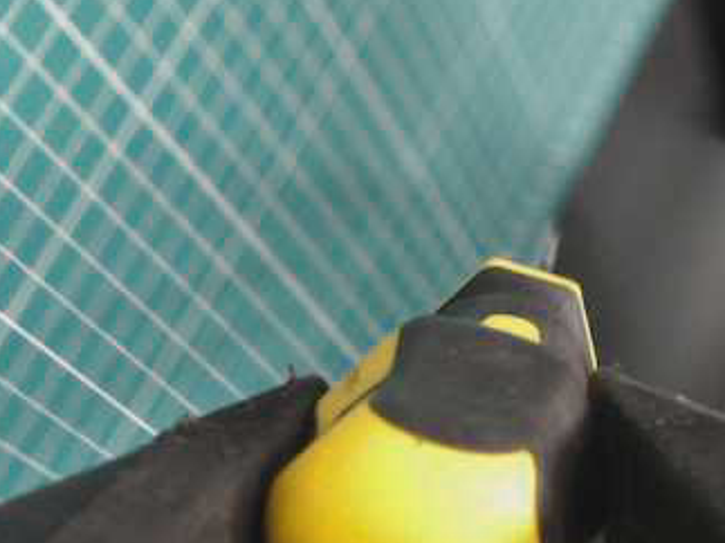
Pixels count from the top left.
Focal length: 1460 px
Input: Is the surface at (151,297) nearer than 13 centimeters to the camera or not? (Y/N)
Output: N
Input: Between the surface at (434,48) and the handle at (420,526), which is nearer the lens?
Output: handle at (420,526)
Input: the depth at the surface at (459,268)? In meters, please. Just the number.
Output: 0.422
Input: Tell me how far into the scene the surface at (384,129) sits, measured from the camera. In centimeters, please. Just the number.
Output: 36.2
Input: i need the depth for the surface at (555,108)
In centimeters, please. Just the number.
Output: 43.7
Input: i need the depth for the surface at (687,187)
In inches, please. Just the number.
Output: 21.7
